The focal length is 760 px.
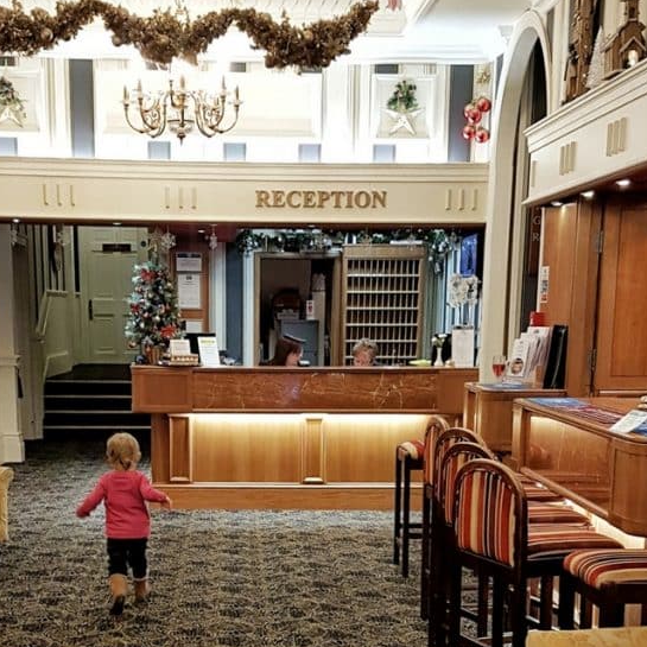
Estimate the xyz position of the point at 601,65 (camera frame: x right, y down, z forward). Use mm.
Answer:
(1607, -1503, 4484)

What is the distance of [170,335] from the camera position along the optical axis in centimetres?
662

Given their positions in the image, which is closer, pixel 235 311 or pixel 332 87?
pixel 332 87

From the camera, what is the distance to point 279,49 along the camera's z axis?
4.03 meters

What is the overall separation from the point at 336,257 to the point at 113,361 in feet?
16.8

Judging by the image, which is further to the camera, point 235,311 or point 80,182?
point 235,311

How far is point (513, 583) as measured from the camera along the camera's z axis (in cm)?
309

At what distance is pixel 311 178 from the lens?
697 centimetres

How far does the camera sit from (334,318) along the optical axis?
398 inches

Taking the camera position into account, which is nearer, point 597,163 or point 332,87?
point 597,163

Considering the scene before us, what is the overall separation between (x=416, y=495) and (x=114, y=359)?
7.59 m

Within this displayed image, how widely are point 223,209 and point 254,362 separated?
342cm

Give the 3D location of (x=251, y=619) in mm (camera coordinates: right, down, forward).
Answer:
(-414, 1653, 4292)

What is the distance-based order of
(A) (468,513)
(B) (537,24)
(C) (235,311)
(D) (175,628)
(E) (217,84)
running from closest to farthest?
(A) (468,513) → (D) (175,628) → (B) (537,24) → (E) (217,84) → (C) (235,311)

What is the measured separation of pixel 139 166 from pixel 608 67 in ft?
13.4

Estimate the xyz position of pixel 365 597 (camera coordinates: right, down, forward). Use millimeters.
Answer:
(241, 1648, 4657)

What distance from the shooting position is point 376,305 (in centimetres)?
1025

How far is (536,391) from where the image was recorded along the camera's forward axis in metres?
4.86

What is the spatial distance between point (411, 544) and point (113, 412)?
5.56m

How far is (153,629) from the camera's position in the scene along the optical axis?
412cm

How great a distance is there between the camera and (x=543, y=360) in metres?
4.96

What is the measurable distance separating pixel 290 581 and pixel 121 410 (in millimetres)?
5871

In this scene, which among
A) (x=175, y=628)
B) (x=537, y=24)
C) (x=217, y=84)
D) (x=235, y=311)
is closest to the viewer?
(x=175, y=628)
